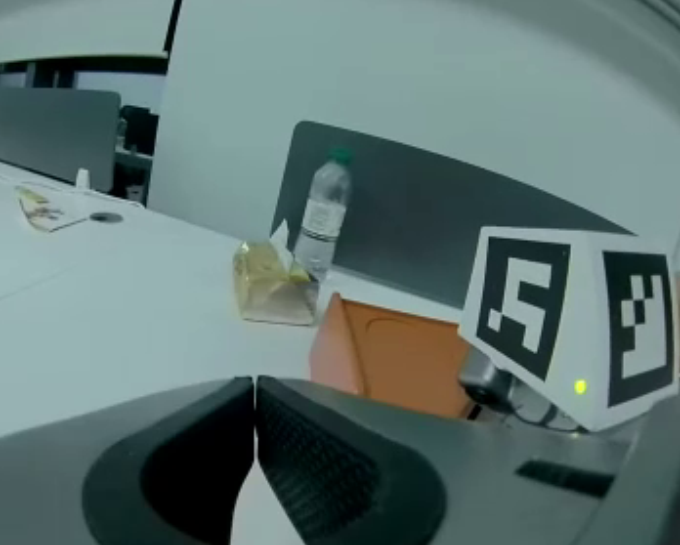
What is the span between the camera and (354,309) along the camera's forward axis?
300mm

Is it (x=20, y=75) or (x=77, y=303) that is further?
(x=20, y=75)

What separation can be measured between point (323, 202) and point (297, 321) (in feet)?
0.59

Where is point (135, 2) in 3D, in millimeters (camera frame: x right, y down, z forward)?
(-592, -864, 549)

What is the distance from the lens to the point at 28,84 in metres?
0.65

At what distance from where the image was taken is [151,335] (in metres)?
0.26

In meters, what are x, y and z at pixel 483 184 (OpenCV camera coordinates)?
(0.247, -0.139, 0.491)

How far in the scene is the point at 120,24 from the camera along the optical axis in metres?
0.57

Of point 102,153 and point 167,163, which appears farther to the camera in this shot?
point 167,163

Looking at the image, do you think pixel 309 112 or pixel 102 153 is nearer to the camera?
pixel 102 153

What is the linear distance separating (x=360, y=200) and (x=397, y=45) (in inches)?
17.53

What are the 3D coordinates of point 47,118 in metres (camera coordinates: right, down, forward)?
(-0.722, -0.385, 0.444)

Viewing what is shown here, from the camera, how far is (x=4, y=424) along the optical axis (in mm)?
112

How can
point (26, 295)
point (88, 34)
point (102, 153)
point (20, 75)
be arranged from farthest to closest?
1. point (20, 75)
2. point (88, 34)
3. point (102, 153)
4. point (26, 295)

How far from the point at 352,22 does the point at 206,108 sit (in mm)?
455

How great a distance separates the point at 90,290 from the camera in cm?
26.6

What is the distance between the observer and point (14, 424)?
0.384 ft

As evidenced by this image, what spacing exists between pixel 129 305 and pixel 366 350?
253mm

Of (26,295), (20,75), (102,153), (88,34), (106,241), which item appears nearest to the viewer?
(26,295)

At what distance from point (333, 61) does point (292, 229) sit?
0.46 m

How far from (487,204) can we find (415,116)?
313 mm

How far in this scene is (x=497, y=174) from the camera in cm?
48.4

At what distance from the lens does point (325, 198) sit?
0.43 m
